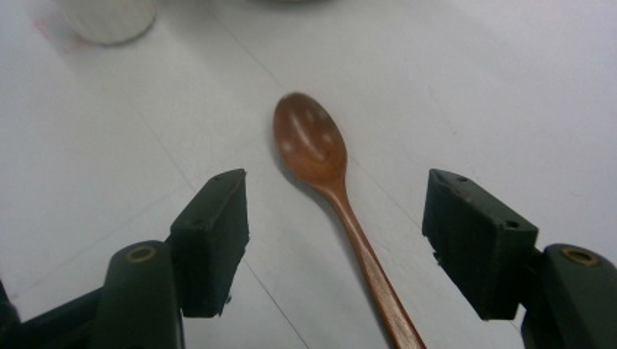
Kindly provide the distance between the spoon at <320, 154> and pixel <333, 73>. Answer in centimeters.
~7.9 centimeters

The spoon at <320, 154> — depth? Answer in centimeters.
~19.4 centimeters

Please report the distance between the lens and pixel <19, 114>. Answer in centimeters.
~21.3 centimeters

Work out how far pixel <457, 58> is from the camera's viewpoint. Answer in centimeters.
~25.0 centimeters

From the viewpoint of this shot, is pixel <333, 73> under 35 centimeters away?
Yes

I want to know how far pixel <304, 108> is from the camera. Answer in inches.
~8.0 inches

